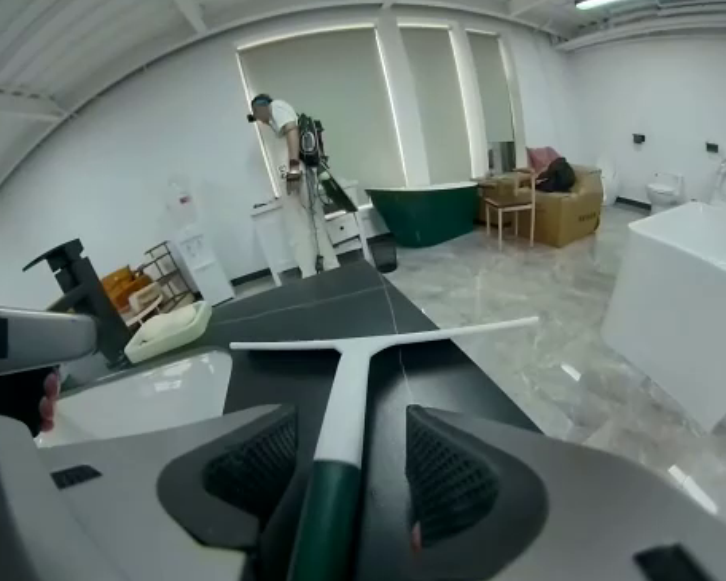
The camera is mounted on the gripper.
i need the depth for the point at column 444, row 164 2888 mm
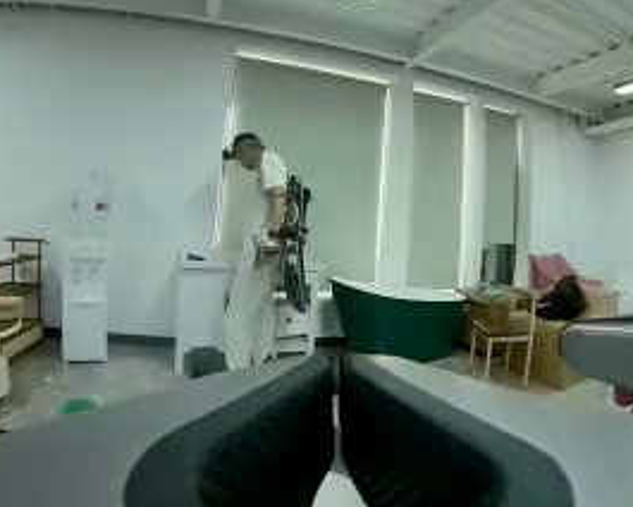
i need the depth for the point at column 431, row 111 3635 mm
